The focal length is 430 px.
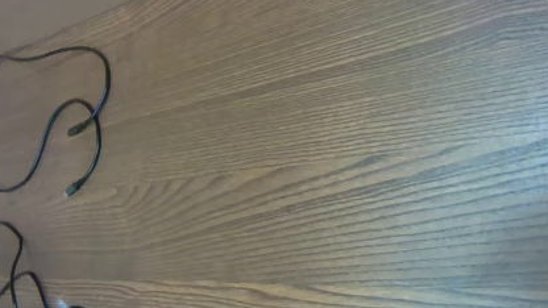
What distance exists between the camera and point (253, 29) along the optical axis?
0.49 m

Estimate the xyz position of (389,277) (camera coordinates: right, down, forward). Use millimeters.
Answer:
(104, 110, 370)

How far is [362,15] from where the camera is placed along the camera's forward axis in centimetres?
41.5

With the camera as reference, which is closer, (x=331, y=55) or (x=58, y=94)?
(x=331, y=55)

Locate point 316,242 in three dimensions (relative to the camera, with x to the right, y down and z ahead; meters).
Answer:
(0.043, 0.088, 0.414)

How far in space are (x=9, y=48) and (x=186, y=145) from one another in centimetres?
45.5

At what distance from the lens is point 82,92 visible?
65.9cm

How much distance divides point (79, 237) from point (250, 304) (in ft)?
1.01

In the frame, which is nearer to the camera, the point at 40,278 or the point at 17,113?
the point at 40,278

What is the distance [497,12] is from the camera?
345 mm

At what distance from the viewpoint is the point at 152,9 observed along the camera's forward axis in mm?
591

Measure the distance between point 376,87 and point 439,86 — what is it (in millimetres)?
59

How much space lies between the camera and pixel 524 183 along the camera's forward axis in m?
0.32

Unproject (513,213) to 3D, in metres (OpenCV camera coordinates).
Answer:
(0.190, 0.047, 0.319)

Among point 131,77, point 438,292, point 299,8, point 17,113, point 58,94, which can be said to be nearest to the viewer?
point 438,292

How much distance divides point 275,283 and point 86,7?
47.9cm

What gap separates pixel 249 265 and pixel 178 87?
238mm

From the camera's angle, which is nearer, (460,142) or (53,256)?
(460,142)

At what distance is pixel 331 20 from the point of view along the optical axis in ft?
1.43

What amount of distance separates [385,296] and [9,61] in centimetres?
74.8

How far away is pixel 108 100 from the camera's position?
2.040 feet

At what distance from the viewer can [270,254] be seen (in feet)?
1.45

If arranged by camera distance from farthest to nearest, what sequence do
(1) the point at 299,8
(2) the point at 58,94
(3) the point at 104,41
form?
1. (2) the point at 58,94
2. (3) the point at 104,41
3. (1) the point at 299,8
